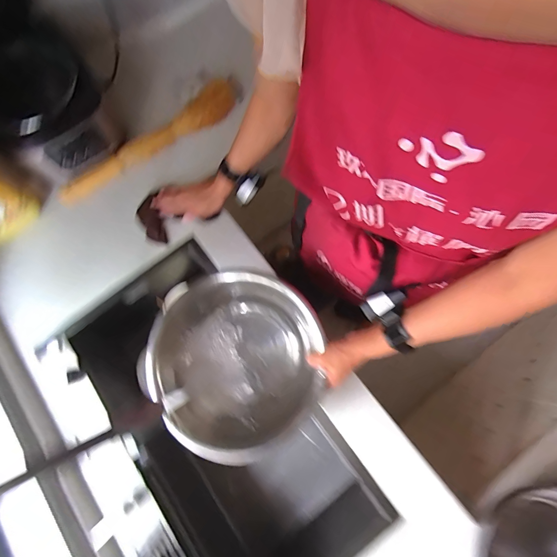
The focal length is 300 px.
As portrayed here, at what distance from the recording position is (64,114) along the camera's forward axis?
0.64 metres

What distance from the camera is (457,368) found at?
3.804 ft

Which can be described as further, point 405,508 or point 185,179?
point 185,179

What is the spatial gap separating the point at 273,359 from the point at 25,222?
0.69 meters

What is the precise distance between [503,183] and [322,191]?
192mm

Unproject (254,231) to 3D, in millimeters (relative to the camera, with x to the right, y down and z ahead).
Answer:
(-96, -189, 1205)

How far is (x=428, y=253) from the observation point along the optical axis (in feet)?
1.25

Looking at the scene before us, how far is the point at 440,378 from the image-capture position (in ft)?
3.86

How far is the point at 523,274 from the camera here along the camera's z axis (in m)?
0.32

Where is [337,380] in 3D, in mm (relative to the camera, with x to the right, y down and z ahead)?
(103, 177, 524)

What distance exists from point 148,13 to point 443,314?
104.1 centimetres

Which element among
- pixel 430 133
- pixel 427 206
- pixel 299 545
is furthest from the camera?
pixel 299 545

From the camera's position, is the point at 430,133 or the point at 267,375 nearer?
the point at 430,133

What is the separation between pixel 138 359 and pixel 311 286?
0.58 meters

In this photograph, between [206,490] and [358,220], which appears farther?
[206,490]

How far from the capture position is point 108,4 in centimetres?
71.2

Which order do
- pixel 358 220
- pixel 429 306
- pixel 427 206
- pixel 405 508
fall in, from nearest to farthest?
pixel 427 206 < pixel 358 220 < pixel 429 306 < pixel 405 508

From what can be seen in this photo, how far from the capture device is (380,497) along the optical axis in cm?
59.3

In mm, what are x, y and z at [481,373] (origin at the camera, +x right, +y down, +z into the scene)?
(708, 331, 1055)

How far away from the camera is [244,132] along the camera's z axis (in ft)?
1.80

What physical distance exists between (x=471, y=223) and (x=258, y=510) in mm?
805

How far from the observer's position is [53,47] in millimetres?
683

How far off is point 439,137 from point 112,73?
0.92m
